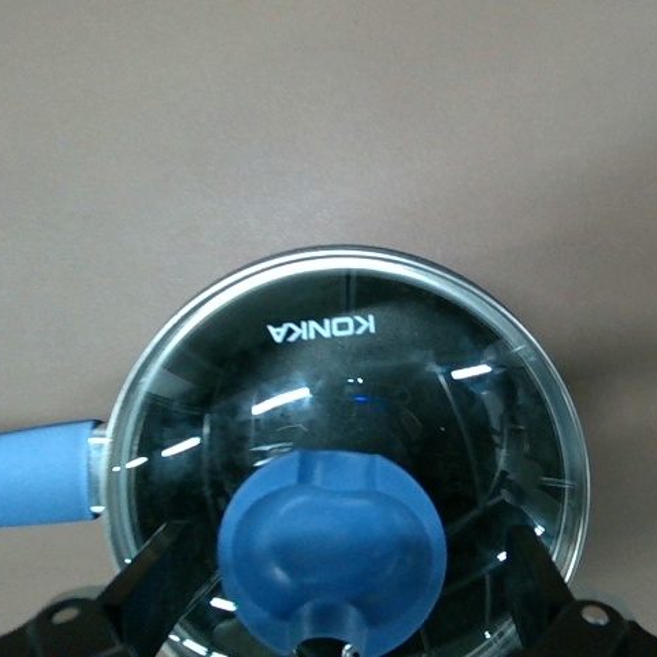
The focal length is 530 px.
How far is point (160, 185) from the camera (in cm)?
26.2
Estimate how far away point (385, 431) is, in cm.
18.3
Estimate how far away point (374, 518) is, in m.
0.14
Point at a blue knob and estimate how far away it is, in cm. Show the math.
Pixel: (334, 542)
Edges: (218, 553), (446, 553)
Apparent size = 446 − 218 = 228 px
Actual size ≈ 6.0 cm
Distance from the camera = focal length × actual size / apparent size = 530 × 6.0 / 228 = 13.9 cm
